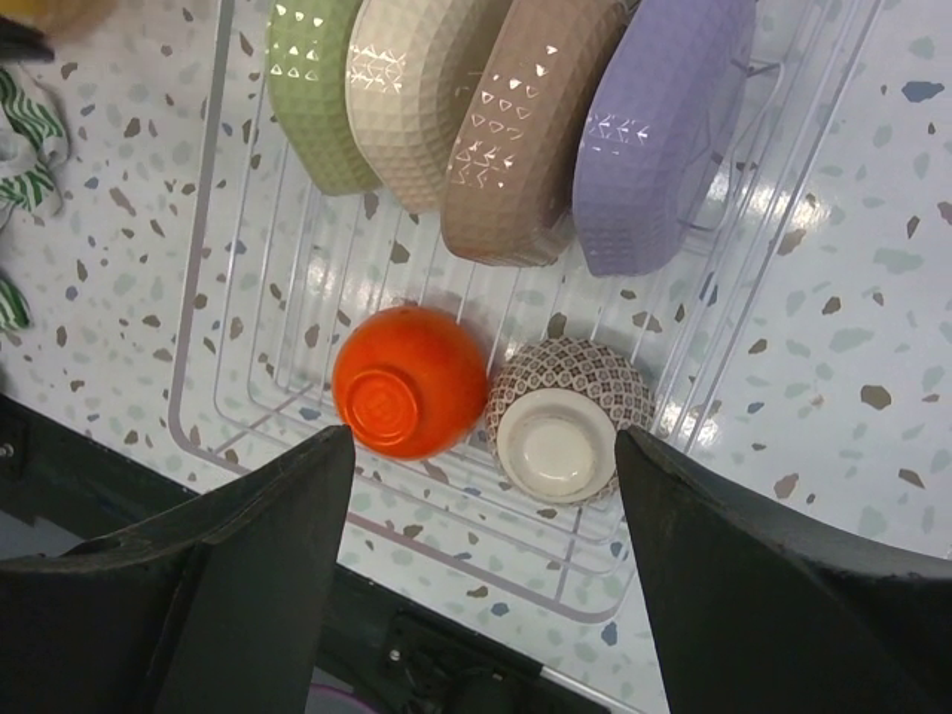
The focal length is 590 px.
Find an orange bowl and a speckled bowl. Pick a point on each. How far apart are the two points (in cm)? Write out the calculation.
Orange bowl: at (411, 386), depth ≈ 36.4 cm
Speckled bowl: at (583, 368), depth ≈ 35.4 cm
Offset across the image ≈ 10.6 cm
Depth offset = 36.4 - 35.4 = 1.0 cm
Total distance = √(offset across the image² + depth offset²) = √(10.6² + 1.0²) = 10.6 cm
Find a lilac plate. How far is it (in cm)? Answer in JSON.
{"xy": [665, 107], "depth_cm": 22.9}
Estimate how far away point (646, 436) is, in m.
0.135
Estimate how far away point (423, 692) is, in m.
0.504
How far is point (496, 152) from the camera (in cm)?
23.7
